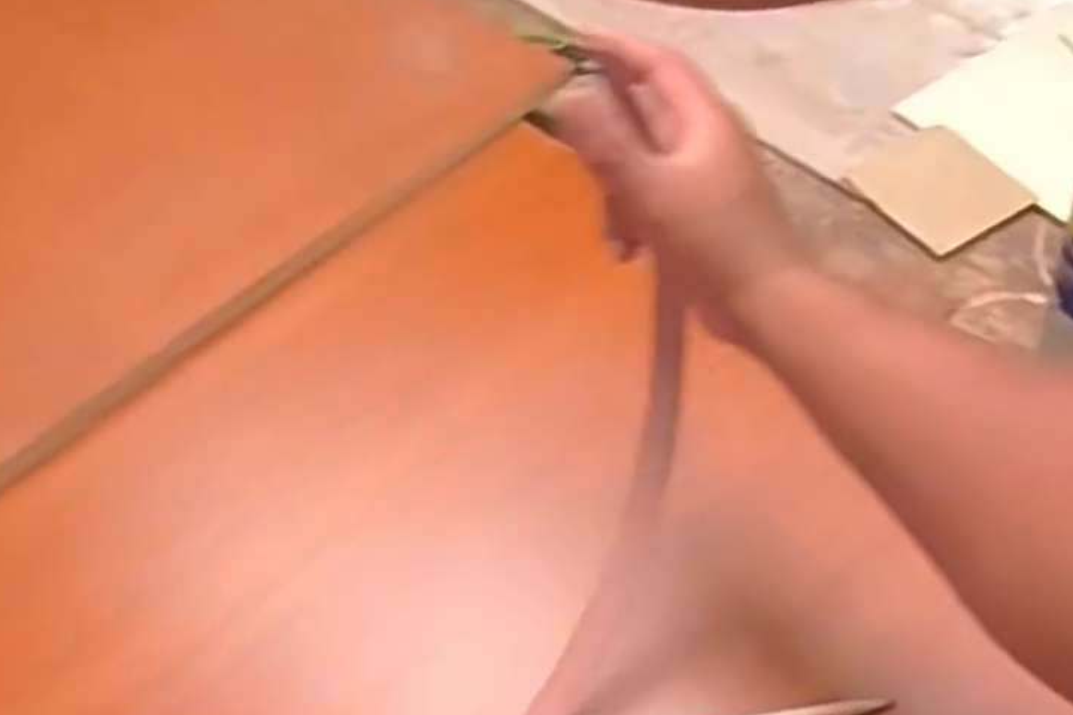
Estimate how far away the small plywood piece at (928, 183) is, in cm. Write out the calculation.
Edges: (846, 176), (1034, 201)
Actual span: about 14.8 cm
Span in pixels = sqrt((1034 - 846)^2 + (201 - 176)^2) = 190 px
Focal length: about 1190 px
Depth = focal length * actual span / span in pixels = 1190 * 14.8 / 190 = 92.7 cm
